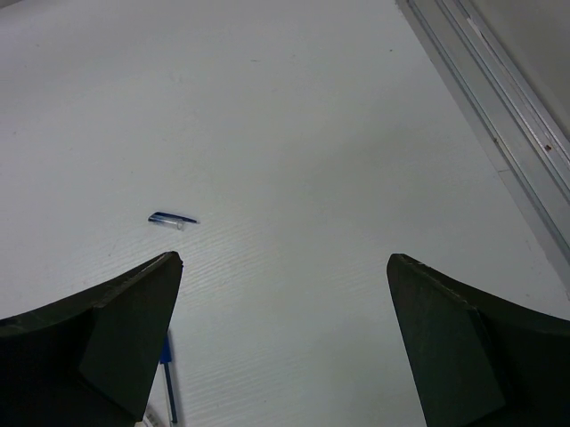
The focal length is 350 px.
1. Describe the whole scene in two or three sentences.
Two black gripper fingers reach in from the bottom corners over a mostly empty, pale grey-white surface. A small dark blue and clear object lies left of centre, and a thin blue item is partly hidden near the left finger. Metal-looking rails run diagonally across the upper right corner.
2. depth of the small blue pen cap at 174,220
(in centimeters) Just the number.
36
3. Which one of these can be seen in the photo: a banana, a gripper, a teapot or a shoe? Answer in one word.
Gripper
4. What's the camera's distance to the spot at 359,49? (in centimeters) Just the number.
39
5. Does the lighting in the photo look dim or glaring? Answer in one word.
Dim
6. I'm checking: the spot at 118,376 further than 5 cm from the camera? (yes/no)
yes
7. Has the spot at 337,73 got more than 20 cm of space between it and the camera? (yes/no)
yes
